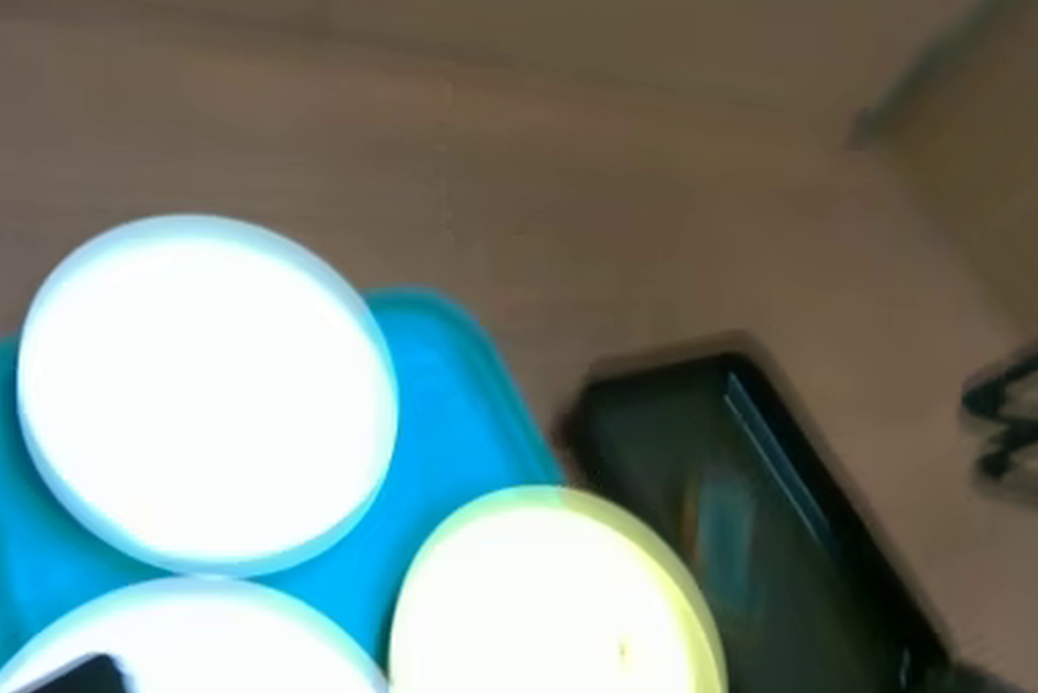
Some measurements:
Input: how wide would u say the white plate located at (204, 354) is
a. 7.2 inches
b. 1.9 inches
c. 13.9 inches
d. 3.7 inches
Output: a. 7.2 inches
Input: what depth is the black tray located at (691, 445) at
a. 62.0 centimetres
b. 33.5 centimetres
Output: a. 62.0 centimetres
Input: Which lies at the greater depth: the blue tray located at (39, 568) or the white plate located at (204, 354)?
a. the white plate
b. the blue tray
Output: a. the white plate
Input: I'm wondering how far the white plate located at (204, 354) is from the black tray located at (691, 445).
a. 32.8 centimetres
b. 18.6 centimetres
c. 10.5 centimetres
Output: a. 32.8 centimetres
